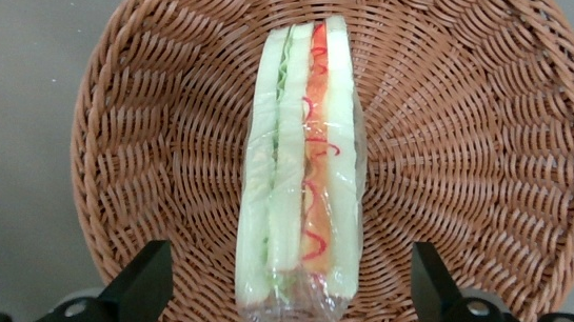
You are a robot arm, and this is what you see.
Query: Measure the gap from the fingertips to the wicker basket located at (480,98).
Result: Around 0.156 m to the wicker basket located at (480,98).
